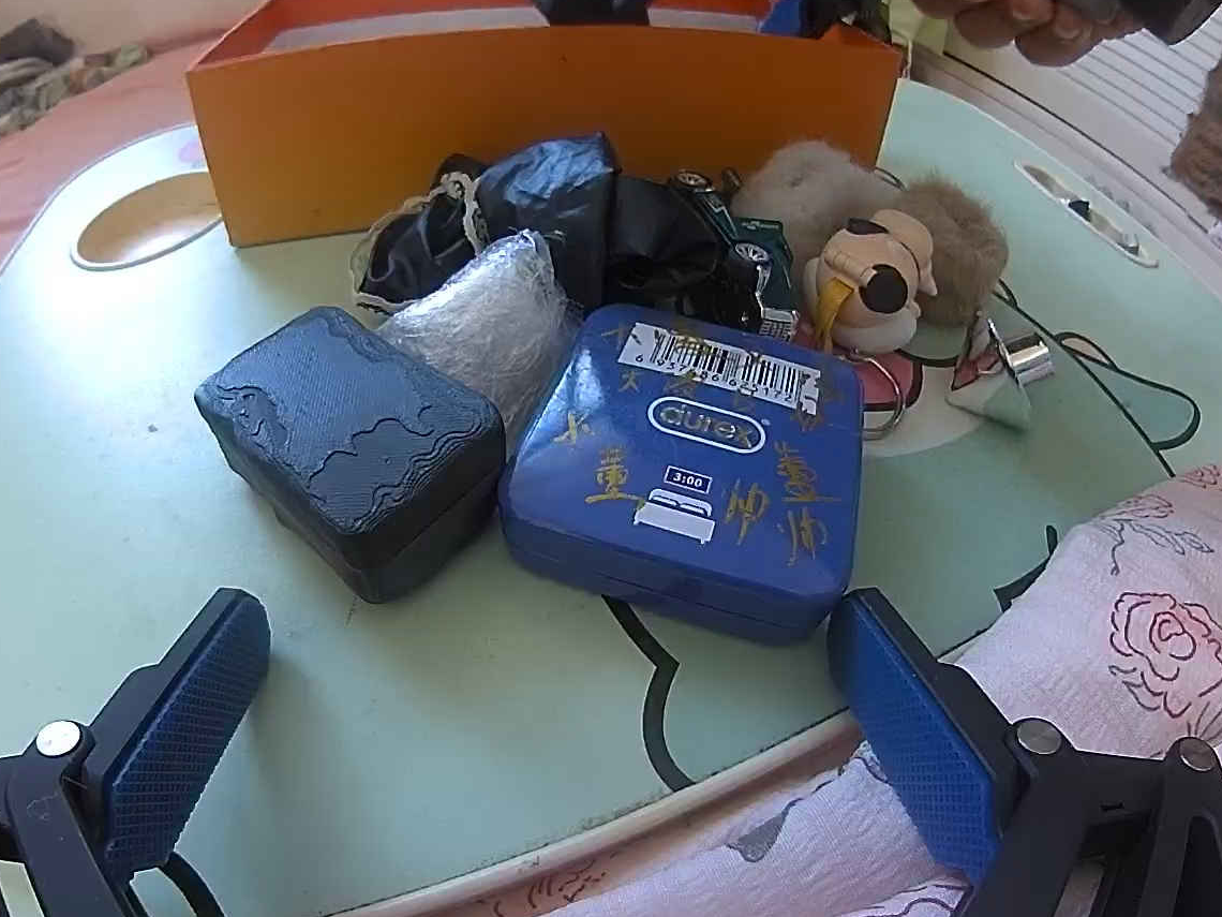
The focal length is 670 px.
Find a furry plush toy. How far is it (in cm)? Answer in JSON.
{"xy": [962, 234], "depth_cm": 16.4}
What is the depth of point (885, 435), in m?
0.15
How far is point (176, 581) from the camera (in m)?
0.13
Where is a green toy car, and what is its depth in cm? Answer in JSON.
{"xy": [749, 256], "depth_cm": 15.1}
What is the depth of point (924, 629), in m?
0.11
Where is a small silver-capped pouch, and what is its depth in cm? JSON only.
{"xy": [1007, 380], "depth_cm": 14.2}
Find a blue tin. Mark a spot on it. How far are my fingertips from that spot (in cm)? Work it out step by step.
Where the fingertips would meet: at (535, 590), depth ~ 13.1 cm
Blue tin: at (696, 460), depth ~ 11.4 cm
Ahead = object depth - fingertip depth = 11.4 - 13.1 = -1.7 cm
Right of the fingertips ~ 2.8 cm
Down from the fingertips ~ -2.7 cm
Straight-line distance = sqrt(ahead**2 + right**2 + down**2) = sqrt((-1.7)**2 + 2.8**2 + (-2.7)**2) = 4.2 cm
